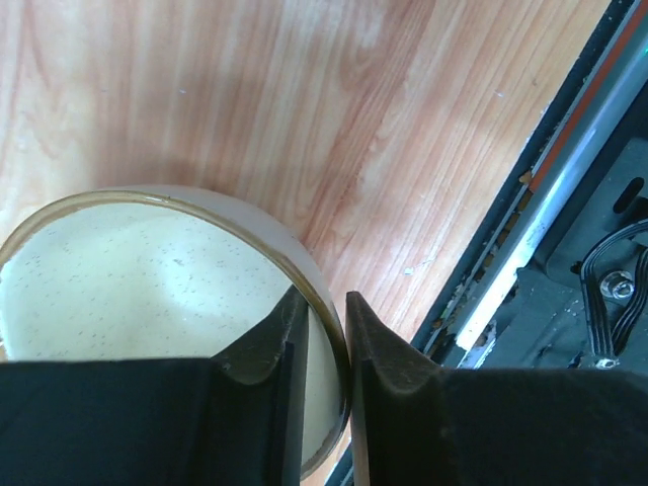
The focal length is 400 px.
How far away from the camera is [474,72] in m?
0.146

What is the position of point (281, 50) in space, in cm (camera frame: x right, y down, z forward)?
(-1.7, -7.1, 14.1)

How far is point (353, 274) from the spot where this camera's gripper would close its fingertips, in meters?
0.034

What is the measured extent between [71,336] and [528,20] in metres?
0.200

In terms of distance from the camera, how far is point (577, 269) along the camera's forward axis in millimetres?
178

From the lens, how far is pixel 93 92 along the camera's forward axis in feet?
0.477

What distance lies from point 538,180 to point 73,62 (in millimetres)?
193

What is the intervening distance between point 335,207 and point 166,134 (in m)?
0.073

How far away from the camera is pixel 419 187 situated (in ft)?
0.539

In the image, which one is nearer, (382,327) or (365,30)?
(382,327)

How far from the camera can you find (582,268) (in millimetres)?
176

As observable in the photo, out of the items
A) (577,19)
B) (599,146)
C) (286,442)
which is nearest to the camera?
(286,442)

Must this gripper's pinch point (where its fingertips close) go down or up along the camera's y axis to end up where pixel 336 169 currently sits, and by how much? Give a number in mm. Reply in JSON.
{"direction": "up", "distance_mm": 50}

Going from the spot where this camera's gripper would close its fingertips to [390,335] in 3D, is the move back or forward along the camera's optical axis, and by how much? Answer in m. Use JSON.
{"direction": "back", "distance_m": 0.053}

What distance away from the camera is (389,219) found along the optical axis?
0.170 m

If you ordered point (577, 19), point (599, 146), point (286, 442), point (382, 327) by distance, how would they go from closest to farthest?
1. point (286, 442)
2. point (382, 327)
3. point (577, 19)
4. point (599, 146)

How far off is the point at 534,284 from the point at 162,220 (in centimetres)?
16.7

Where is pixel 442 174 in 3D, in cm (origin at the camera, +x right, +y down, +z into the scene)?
(4.6, -3.0, 16.2)

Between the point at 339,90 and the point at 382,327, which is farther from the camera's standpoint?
the point at 339,90

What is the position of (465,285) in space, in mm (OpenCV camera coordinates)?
(66, 19, 194)

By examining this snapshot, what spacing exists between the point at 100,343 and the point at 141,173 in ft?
0.226

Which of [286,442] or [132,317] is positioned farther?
[132,317]

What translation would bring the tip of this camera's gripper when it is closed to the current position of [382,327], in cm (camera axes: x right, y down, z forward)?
(1.4, 0.2, -4.7)

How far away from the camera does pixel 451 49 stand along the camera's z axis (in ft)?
0.467

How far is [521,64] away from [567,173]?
0.167ft

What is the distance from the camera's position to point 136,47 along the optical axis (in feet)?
0.457

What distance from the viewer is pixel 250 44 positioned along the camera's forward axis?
140 millimetres
